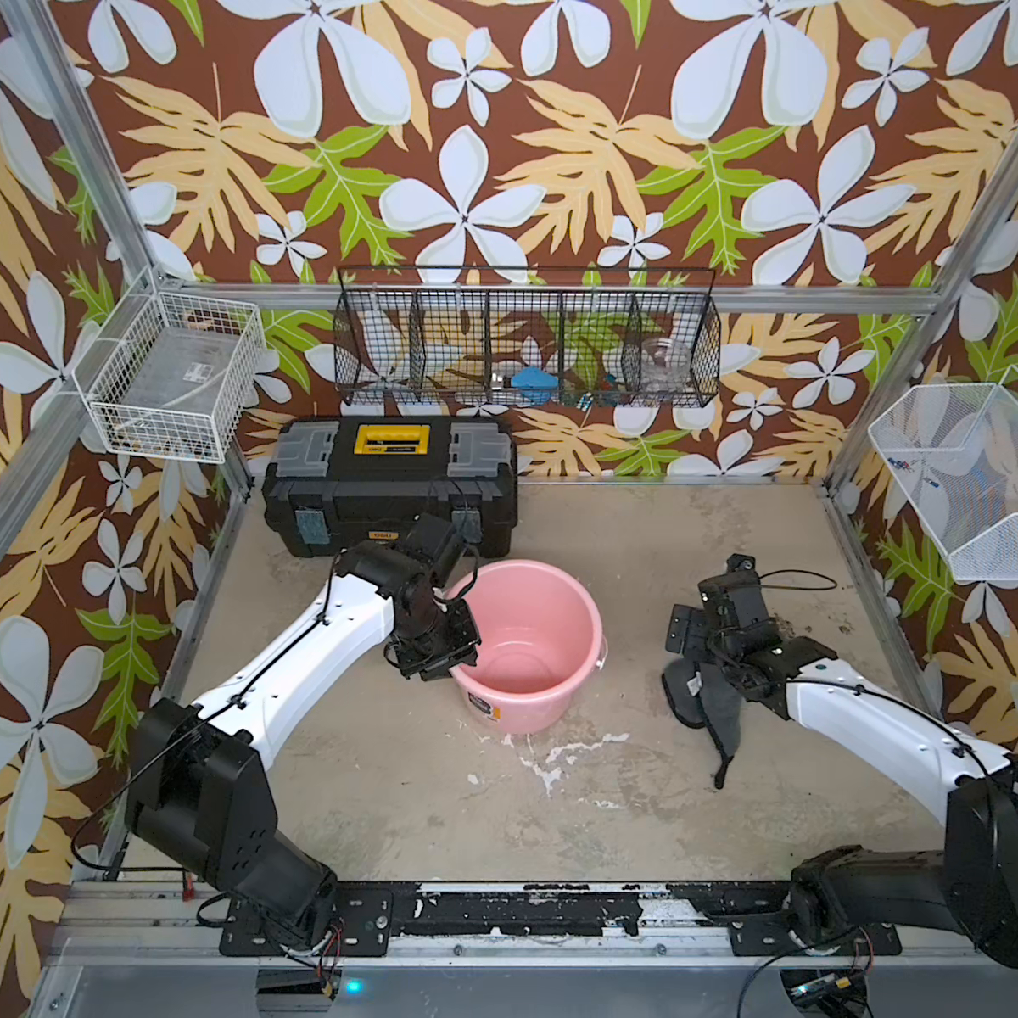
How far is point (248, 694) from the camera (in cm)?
46.7
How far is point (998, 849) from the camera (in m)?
0.42
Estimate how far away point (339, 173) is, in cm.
82.5
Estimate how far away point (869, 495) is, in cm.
117.6
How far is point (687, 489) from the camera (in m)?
1.23
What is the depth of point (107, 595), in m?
0.85
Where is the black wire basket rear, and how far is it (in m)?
(490, 332), 0.990 m
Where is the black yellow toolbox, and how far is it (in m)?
(340, 487), 0.983 m
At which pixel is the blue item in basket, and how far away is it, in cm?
(536, 384), 96.2 cm
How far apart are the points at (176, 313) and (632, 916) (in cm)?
105.4
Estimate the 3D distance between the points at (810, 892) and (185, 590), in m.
1.02
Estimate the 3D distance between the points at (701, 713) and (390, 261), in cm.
80.5
